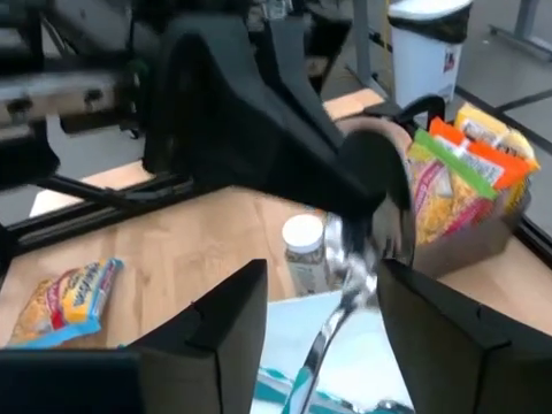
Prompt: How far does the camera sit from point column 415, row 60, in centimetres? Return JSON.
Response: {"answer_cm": 198.0}

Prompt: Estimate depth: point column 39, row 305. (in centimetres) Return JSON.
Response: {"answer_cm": 47.8}

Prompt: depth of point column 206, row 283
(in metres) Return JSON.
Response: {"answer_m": 0.511}

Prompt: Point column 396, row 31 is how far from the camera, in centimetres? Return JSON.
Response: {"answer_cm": 194.8}

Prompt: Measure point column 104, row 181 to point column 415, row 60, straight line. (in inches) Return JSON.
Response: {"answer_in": 71.3}

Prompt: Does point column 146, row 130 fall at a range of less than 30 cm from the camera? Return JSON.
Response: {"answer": true}

